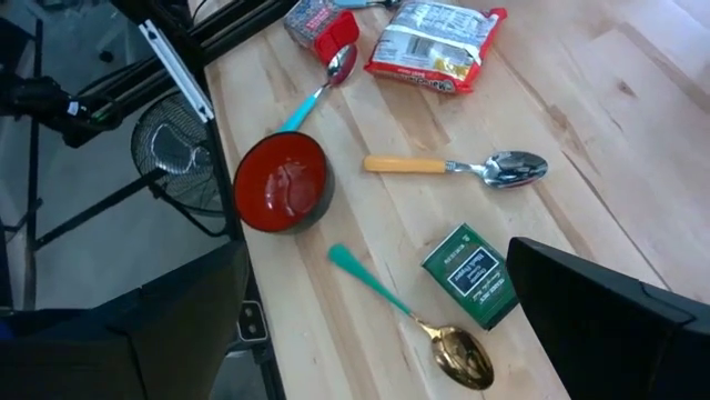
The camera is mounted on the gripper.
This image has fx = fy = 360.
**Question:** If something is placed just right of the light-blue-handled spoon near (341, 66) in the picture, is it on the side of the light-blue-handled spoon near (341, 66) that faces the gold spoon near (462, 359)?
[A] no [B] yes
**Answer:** B

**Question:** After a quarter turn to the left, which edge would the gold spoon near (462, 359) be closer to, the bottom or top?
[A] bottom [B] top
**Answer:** B

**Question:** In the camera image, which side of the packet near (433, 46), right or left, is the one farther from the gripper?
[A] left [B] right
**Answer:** B

